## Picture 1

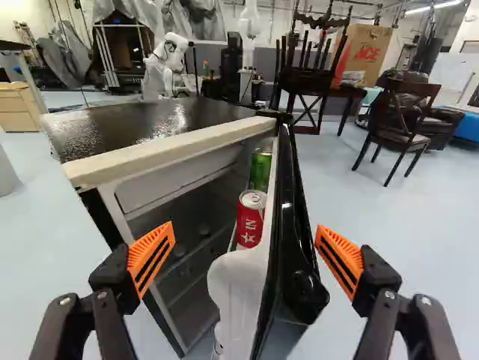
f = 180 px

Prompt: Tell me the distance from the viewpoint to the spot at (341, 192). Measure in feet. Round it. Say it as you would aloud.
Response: five feet

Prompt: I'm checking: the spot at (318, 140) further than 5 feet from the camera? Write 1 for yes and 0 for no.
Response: 1

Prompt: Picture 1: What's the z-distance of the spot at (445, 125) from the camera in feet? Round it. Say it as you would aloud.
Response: seven feet

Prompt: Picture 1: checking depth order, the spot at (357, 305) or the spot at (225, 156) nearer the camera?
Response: the spot at (357, 305)

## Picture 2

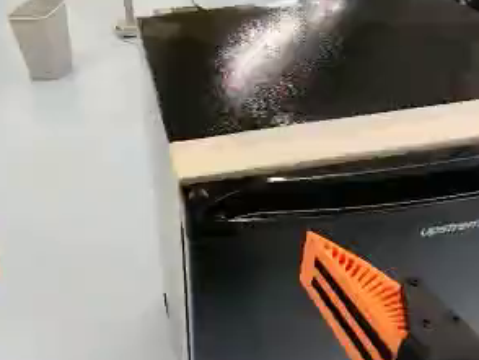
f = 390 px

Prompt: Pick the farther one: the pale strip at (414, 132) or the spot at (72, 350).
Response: the spot at (72, 350)

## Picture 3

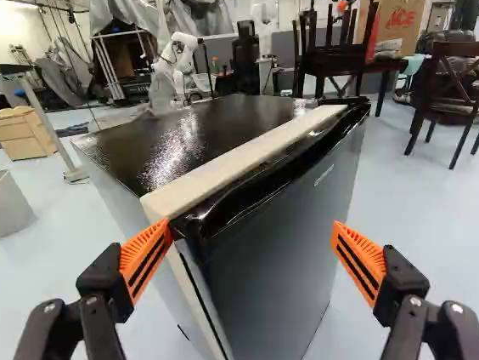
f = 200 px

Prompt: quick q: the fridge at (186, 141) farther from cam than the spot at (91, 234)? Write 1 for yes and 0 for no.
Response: 0

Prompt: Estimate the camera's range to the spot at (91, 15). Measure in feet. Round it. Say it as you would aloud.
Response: thirteen feet

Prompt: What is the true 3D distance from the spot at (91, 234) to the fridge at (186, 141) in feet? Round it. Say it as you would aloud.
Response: five feet

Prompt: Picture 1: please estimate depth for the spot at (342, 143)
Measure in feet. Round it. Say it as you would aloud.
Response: nine feet

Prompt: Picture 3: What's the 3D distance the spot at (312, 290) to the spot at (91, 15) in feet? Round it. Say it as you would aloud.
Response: nineteen feet

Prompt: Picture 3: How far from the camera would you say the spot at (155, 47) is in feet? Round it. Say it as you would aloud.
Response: fourteen feet

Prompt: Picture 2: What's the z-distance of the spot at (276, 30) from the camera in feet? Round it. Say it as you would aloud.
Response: two feet

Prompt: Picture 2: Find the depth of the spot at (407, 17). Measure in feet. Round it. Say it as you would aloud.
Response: two feet

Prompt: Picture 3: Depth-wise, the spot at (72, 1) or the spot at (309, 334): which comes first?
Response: the spot at (309, 334)

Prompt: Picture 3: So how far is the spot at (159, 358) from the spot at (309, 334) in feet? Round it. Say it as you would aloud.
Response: two feet

